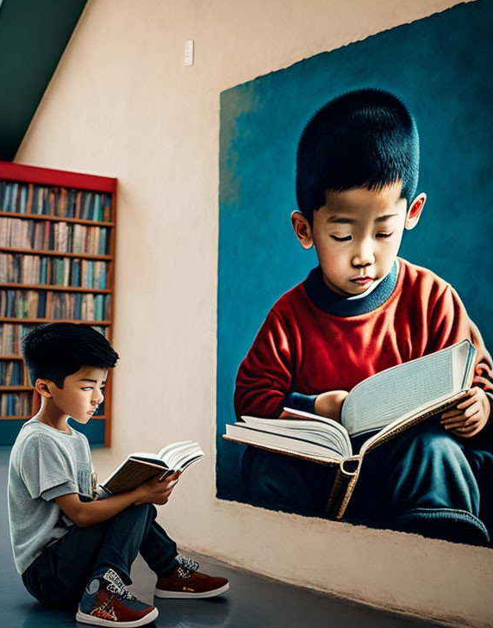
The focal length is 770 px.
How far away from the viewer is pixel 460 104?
8.28ft

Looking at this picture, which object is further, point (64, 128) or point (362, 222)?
point (64, 128)

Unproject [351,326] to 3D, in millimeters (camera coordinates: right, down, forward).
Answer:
(382, 44, 2821)

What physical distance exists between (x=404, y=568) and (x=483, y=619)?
1.01 ft

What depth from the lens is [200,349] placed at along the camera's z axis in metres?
3.46

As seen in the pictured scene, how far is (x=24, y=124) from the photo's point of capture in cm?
703

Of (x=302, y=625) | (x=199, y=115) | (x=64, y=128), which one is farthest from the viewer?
(x=64, y=128)

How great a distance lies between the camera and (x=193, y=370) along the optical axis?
3507 millimetres

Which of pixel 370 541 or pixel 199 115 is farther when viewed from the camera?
pixel 199 115

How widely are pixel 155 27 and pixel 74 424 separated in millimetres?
2594

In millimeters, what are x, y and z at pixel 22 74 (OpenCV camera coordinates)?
(-1947, -2085, 6682)

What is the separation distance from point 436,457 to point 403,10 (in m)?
1.54

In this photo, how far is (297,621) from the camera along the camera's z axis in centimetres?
244

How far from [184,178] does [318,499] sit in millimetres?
1653

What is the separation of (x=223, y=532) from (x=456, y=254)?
1.54 metres

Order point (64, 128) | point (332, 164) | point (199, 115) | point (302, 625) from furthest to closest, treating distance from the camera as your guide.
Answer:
point (64, 128) → point (199, 115) → point (332, 164) → point (302, 625)

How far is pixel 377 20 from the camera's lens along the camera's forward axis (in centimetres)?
278

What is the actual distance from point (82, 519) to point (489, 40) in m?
1.95

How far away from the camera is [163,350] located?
148 inches

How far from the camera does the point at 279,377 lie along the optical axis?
9.93 ft

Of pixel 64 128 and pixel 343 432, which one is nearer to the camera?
pixel 343 432

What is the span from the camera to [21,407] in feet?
19.0

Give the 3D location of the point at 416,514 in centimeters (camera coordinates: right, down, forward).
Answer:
(56, 66, 257)
